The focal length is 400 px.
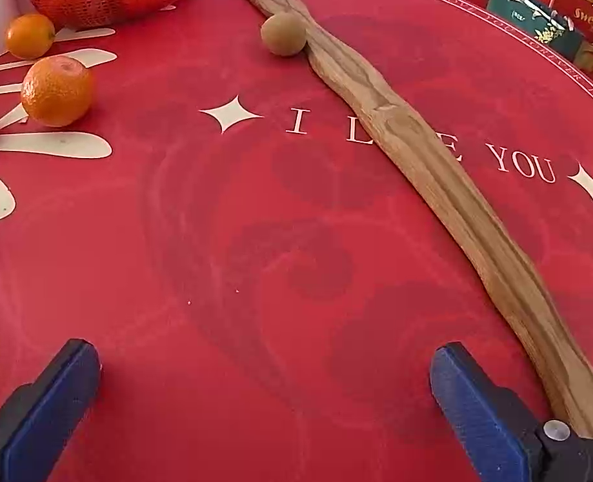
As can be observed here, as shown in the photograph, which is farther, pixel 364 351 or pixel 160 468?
pixel 364 351

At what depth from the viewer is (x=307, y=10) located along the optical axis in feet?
0.766

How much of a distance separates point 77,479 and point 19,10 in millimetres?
310

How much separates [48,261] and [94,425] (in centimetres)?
6.4

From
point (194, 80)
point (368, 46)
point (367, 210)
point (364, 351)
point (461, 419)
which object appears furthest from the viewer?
point (368, 46)

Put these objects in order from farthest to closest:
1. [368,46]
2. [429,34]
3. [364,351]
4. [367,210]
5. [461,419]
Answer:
[429,34] → [368,46] → [367,210] → [364,351] → [461,419]

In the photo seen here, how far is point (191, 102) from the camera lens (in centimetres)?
17.9

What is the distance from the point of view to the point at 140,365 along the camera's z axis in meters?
0.108

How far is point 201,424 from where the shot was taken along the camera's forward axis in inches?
3.97

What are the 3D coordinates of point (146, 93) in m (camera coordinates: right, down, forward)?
(-0.076, -0.075, 0.183)

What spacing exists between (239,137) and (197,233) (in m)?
0.053

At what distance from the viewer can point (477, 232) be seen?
13.6 centimetres

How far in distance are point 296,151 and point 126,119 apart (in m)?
0.083

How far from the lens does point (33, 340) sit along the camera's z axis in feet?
0.353

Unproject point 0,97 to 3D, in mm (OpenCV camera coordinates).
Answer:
(-179, -87, 182)

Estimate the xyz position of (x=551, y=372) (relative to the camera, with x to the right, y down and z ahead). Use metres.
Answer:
(0.085, 0.044, 0.107)

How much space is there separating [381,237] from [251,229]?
0.153ft

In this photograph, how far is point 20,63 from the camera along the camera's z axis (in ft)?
0.673

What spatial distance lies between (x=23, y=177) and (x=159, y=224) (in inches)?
2.99

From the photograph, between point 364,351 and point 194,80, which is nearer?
point 364,351

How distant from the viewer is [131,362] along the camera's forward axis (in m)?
0.109

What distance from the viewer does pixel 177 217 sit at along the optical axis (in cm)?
14.0
